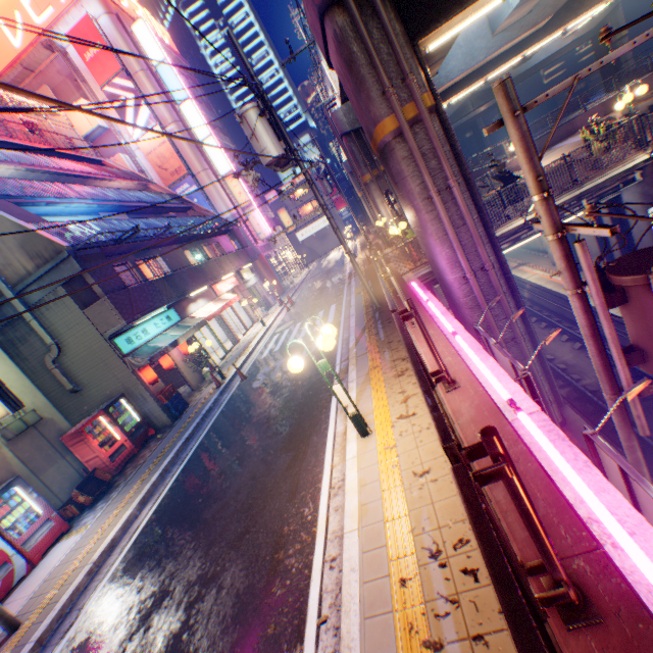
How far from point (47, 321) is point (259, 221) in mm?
23375

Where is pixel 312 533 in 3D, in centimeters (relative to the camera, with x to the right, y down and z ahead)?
(-21, 312, 493)

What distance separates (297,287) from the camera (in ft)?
108

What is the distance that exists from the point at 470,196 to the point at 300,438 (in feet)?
27.7

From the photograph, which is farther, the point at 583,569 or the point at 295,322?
the point at 295,322

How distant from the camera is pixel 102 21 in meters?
26.9

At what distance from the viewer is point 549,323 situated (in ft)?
59.9

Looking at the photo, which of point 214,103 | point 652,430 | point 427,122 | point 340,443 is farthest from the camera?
point 214,103

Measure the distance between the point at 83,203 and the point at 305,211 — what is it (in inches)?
1672

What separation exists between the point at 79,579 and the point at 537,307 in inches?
944

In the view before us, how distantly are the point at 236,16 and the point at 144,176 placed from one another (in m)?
66.4

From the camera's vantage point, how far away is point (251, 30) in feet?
229

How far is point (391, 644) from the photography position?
9.97 ft

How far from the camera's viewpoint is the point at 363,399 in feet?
23.4

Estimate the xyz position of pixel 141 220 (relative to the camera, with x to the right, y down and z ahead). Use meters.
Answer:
(-9.89, -5.64, 17.44)

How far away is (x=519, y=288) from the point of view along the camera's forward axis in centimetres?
2314

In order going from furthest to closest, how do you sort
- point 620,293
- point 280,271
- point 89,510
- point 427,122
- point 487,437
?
1. point 280,271
2. point 89,510
3. point 427,122
4. point 620,293
5. point 487,437

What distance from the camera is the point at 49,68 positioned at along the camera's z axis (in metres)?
28.3

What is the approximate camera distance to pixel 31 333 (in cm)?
1247

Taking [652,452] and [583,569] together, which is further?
[652,452]

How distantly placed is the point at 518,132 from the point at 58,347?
15.3 m

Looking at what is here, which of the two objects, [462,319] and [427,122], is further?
[462,319]

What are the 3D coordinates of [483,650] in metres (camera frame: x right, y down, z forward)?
(1.29, 2.66, 2.68)
